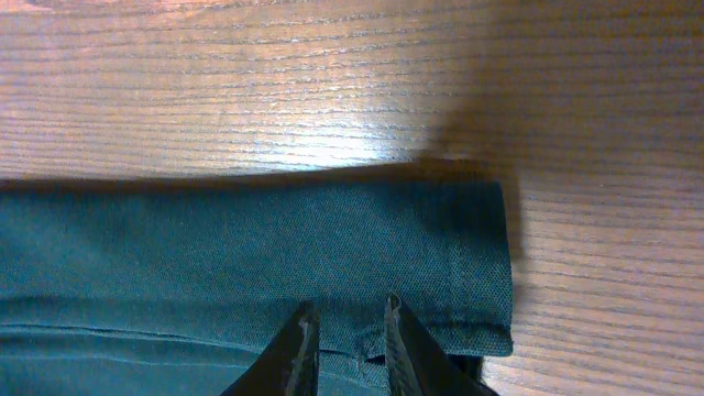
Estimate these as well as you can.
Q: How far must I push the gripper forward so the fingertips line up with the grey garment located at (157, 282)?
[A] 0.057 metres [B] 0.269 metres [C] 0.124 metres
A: [A] 0.057 metres
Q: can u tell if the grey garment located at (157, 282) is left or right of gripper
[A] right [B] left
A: [B] left
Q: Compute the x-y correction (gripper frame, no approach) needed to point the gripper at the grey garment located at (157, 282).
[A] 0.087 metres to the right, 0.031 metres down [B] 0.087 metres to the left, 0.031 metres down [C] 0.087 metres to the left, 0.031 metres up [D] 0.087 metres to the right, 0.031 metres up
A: [B] 0.087 metres to the left, 0.031 metres down
